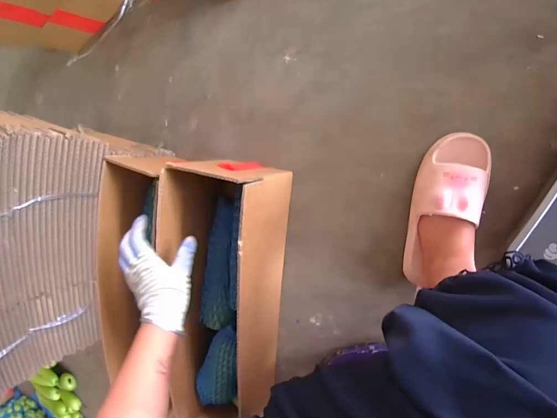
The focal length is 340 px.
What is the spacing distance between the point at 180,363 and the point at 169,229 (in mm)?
253

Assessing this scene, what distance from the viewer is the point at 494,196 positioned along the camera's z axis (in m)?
0.472

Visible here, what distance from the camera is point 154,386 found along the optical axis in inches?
12.99

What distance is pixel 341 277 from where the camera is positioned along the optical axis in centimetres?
59.5

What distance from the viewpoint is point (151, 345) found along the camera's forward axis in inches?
14.26

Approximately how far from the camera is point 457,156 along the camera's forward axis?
455 mm

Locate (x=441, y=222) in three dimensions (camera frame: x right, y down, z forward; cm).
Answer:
(23.7, 2.2, 45.8)

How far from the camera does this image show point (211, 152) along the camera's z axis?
64.7cm

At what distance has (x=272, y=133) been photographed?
602 mm

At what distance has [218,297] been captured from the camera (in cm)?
57.8

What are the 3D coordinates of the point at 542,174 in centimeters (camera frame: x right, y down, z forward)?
(42.5, -5.5, 43.2)

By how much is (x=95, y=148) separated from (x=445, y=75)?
22.85 inches

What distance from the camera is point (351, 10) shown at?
0.511 meters

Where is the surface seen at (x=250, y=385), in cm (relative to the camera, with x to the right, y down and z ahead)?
(-5.5, 27.4, 48.2)

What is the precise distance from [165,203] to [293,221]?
0.246m

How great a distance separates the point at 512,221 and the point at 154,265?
543 mm
